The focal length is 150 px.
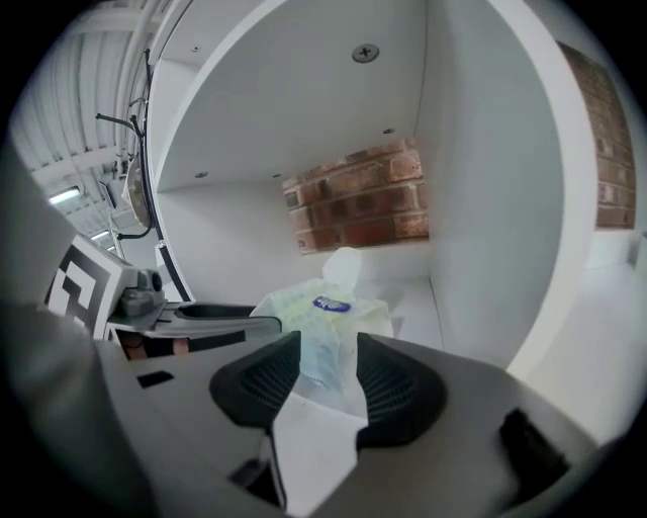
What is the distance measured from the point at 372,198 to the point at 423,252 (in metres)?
0.155

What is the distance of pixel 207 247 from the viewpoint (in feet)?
0.554

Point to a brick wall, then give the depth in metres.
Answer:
(354,197), 0.327 metres

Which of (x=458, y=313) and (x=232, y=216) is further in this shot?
(x=232, y=216)

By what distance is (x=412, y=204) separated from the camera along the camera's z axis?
27.8 centimetres

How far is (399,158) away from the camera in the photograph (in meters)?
0.254

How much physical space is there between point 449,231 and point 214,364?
6.96 inches

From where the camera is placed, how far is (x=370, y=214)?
0.325 meters

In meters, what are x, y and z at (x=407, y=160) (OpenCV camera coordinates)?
(0.161, -0.192, 0.249)

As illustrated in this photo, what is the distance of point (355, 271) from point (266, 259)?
6.86 inches

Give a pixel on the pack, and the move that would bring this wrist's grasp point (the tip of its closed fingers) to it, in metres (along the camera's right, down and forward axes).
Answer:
(326, 310), offset (0.007, -0.012, 0.010)

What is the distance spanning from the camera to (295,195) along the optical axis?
1.284ft

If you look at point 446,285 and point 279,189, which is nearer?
point 446,285

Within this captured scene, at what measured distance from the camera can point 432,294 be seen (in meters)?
0.200

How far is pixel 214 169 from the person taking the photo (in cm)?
13.9

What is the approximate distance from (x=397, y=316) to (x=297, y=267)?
22.2 cm

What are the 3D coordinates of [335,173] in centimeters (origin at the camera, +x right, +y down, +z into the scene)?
(2.1, -19.3, 32.3)

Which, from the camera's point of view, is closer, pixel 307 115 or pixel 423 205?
pixel 307 115

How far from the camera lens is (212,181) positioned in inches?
6.48
